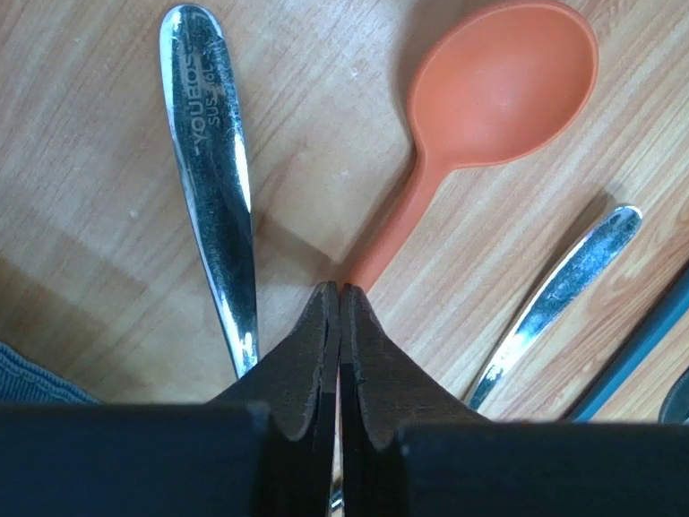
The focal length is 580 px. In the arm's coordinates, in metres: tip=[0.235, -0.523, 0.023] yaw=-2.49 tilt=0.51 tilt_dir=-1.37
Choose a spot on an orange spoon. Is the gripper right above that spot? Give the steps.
Orange spoon: at (508, 73)
Going straight down, the gripper lands at: (331, 280)
Offset right in the picture ≈ 0.040 m
Offset up in the picture ≈ 0.056 m
Picture right, in the arm's axes = (cos(yaw), sin(yaw)) = (cos(-2.49), sin(-2.49)) = (-0.795, -0.606)
Picture up, in the arm's axes = (-sin(yaw), cos(yaw)) = (0.606, -0.795)
Move = offset right * picture right + offset up * picture up = 0.040 * (-0.795, -0.606) + 0.056 * (0.606, -0.795) = (0.002, -0.069) m
New position = tip + move = (0.235, -0.523) + (0.002, -0.069) = (0.237, -0.592) m
Distance to move = sqrt(0.002^2 + (-0.069)^2) = 0.069 m
Lined up (within 0.02 m)? 0.069 >= 0.02, so no
